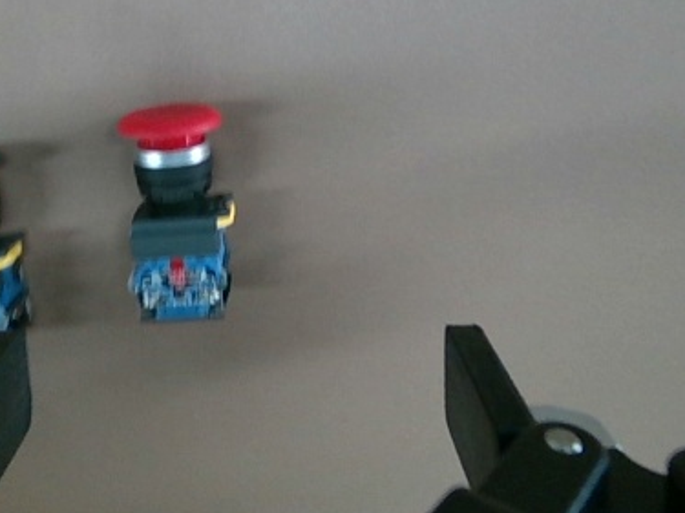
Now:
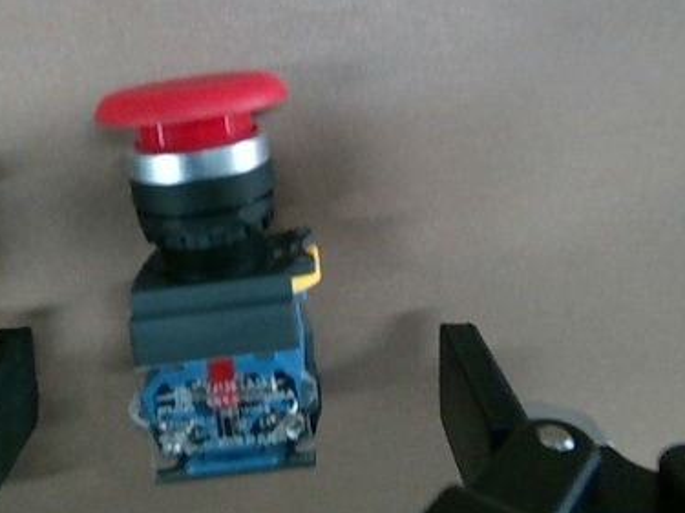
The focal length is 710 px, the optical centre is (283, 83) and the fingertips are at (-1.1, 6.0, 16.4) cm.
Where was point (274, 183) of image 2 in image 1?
[212, 168]
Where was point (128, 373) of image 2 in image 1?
[125, 267]
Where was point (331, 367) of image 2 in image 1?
[239, 271]
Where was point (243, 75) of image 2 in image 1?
[199, 109]
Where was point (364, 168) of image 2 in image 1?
[265, 161]
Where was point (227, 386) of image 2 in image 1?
[179, 273]
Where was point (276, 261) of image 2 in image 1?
[210, 210]
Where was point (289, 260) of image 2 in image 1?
[217, 210]
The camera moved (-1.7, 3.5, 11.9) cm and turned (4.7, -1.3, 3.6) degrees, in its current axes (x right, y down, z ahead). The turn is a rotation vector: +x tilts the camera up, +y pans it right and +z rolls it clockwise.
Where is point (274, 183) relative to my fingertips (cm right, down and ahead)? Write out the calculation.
Match in image 1: (212, 168)
Lens distortion: small
Corrected for the turn = (212, 168) rotated by (-4.7, 1.3, -3.6) degrees = (235, 231)
Shift in y = 231 - 183 = 48 px
Pixels from centre = 231 - 83 = 148 px
Depth = (focal length * move down - pixels from centre * move ahead) / shift = (710 * 3.5 - 148 * 11.9) / 48 = (2485 - 1761.2) / 48 = 723.8 / 48 = 15.1 cm
Right of the camera = (x - centre x) * depth / focal length = (274 - 283) * 15.1 / 710 = -0.2 cm
Down from the camera = (y - centre y) * depth / focal length = (183 - 83) * 15.1 / 710 = 2.1 cm
Offset = (right, down, depth) - fingertips = (-0.2, 2.1, 15.1) - (-1.1, 6.0, 16.4) = (0.9, -3.9, -1.3) cm
Between the fingers? no
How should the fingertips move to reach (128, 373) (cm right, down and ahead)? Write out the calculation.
Match in image 1: (125, 267)
Lens distortion: small
Corrected for the turn = (125, 267) rotated by (-4.7, 1.3, -3.6) degrees = (152, 339)
Shift in y = 339 - 373 = -34 px
Pixels from centre = 339 - 83 = 256 px
Depth = (focal length * move down - pixels from centre * move ahead) / shift = (710 * 3.5 - 256 * 11.9) / (-34) = (2485 - 3046.4) / (-34) = -561.4 / (-34) = 16.5 cm
Right of the camera = (x - centre x) * depth / focal length = (128 - 283) * 16.5 / 710 = -3.6 cm
Down from the camera = (y - centre y) * depth / focal length = (373 - 83) * 16.5 / 710 = 6.7 cm
Offset = (right, down, depth) - fingertips = (-3.6, 6.7, 16.5) - (-1.1, 6.0, 16.4) = (-2.5, 0.7, 0.1) cm
Between the fingers? maybe
